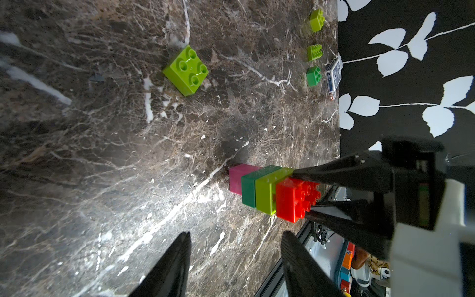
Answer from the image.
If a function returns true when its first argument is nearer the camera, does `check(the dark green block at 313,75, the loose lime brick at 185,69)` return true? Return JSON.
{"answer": "no"}

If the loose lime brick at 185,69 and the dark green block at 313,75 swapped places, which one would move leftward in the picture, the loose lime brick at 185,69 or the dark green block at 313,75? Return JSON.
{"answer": "the dark green block"}

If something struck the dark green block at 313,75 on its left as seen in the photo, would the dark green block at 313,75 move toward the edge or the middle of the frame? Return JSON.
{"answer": "the edge"}

